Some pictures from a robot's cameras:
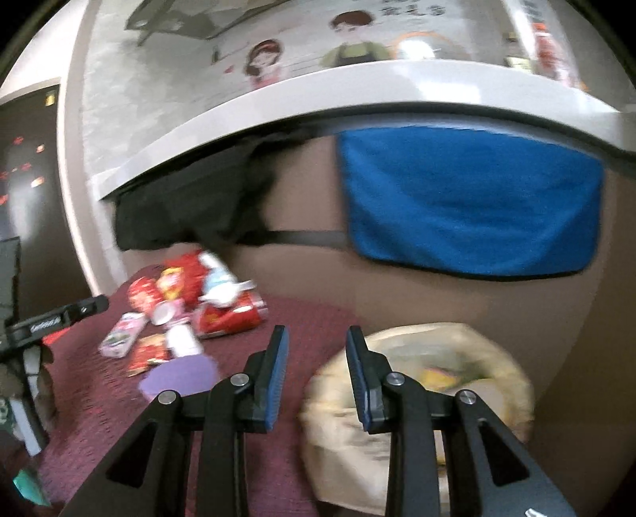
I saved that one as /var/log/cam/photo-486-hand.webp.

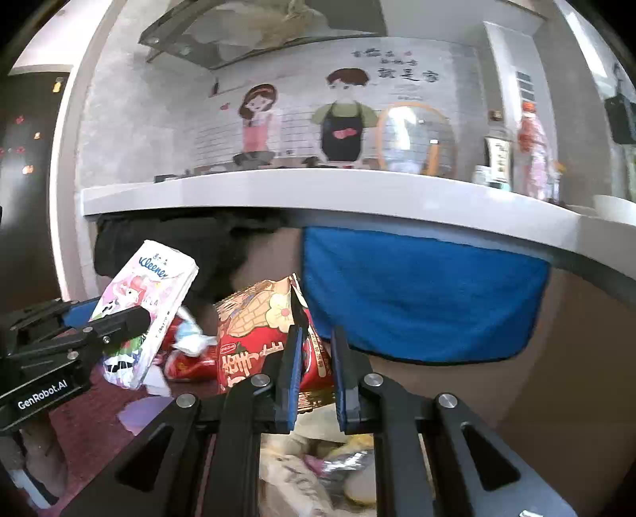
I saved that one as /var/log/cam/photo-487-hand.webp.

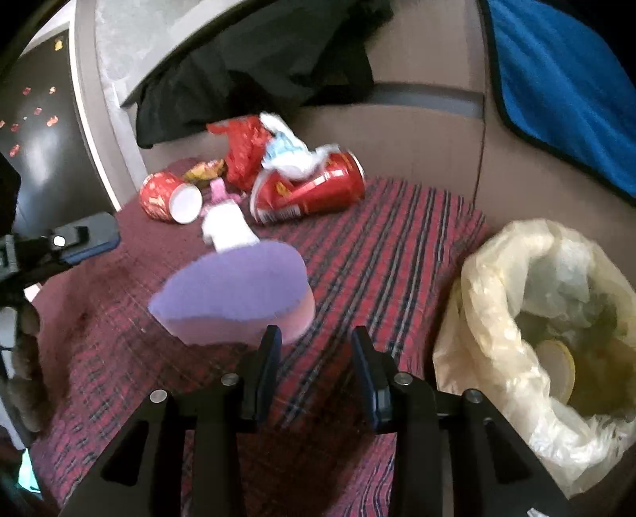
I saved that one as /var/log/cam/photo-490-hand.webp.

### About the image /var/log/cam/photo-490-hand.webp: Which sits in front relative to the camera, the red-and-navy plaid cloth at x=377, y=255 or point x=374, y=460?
point x=374, y=460

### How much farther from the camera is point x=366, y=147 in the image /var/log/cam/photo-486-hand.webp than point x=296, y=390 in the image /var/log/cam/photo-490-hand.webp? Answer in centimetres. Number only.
13.4

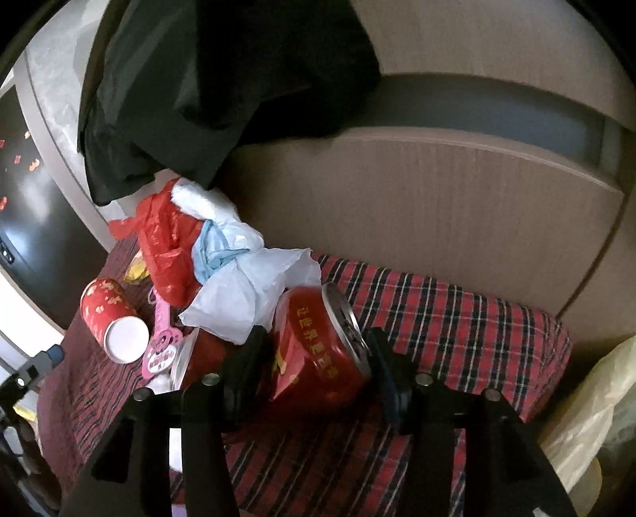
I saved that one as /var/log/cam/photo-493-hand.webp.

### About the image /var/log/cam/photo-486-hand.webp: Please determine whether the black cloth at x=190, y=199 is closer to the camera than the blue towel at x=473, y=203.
Nope.

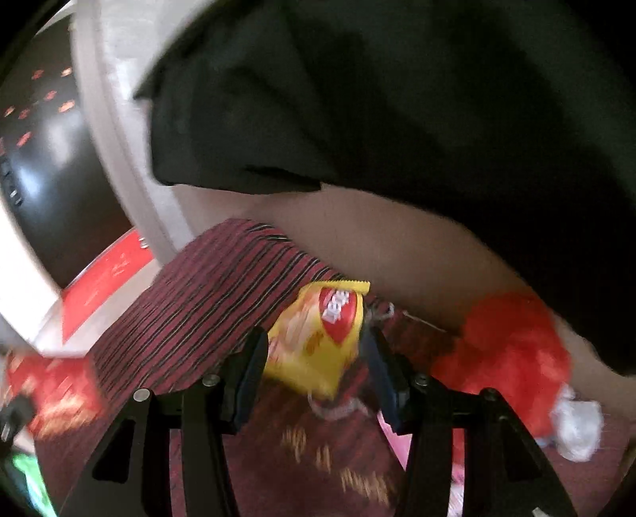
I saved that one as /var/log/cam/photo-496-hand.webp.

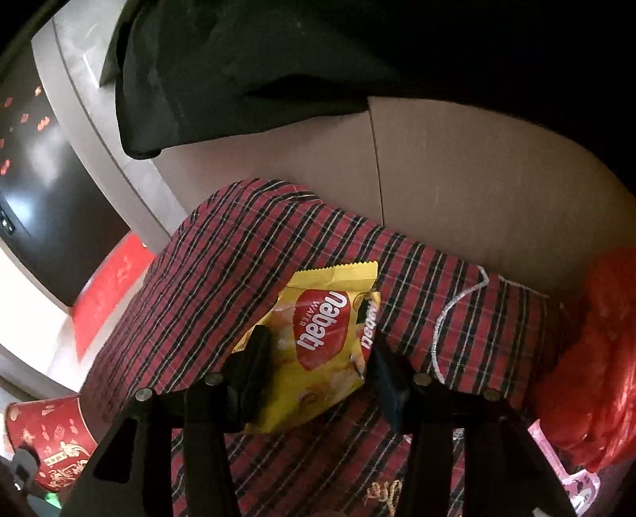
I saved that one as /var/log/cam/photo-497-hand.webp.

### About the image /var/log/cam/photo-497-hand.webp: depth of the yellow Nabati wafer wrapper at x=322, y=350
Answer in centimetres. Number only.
9.9

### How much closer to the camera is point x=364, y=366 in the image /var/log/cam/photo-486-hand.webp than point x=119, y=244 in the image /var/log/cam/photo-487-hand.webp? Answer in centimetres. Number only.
42.1

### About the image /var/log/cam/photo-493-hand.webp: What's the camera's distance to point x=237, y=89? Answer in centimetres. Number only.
6.5

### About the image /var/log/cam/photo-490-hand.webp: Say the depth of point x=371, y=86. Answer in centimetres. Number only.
21.0

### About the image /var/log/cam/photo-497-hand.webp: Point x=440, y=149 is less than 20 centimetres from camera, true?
Yep.

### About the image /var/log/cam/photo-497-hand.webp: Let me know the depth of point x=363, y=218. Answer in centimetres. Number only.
17.8

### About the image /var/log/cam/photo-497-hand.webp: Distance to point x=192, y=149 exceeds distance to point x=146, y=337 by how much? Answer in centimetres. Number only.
10.5

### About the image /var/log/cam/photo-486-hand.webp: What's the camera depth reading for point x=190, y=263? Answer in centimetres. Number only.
39.8

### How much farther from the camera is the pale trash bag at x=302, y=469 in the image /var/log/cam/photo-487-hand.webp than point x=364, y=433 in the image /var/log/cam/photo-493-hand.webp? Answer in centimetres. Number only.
11.5

